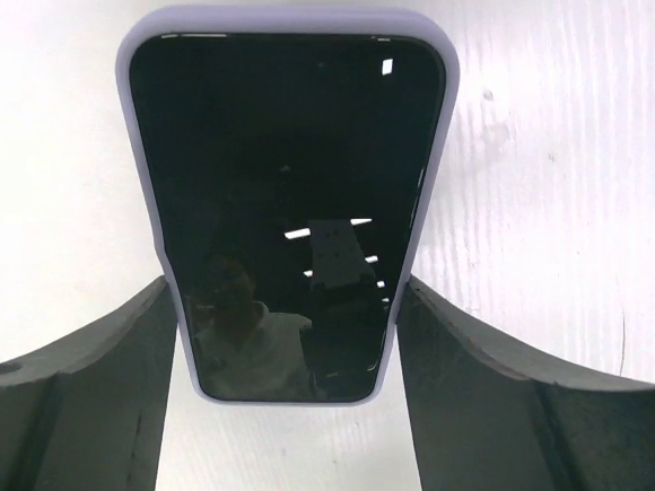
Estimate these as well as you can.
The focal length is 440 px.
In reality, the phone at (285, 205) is 2.9 inches wide.
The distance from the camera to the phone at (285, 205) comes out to 4.5 inches.
